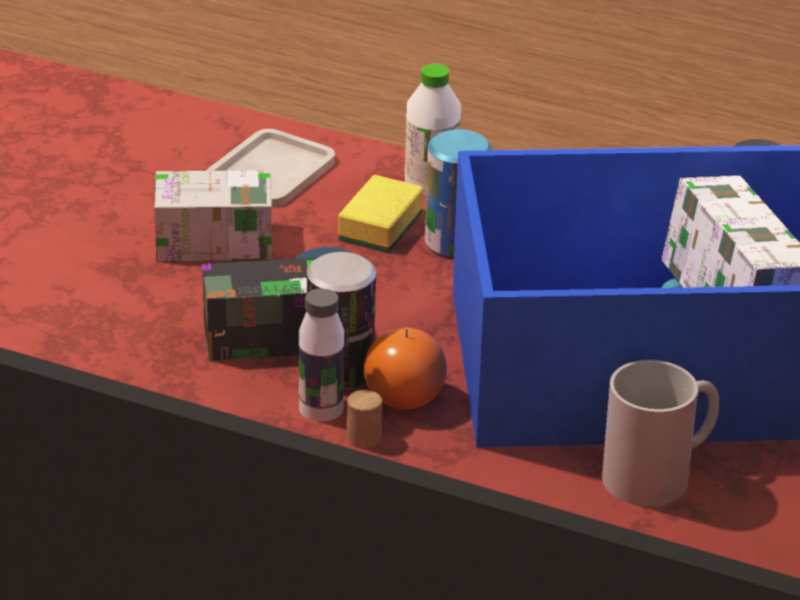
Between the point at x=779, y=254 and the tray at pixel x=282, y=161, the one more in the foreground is the point at x=779, y=254.
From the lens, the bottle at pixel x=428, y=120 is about 268 centimeters away.
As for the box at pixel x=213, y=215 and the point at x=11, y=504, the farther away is the box at pixel x=213, y=215.
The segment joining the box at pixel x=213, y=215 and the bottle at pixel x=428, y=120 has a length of 26 centimeters.
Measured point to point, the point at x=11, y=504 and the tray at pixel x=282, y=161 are 73 centimeters apart.
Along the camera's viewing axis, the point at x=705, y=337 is 230 centimeters out.
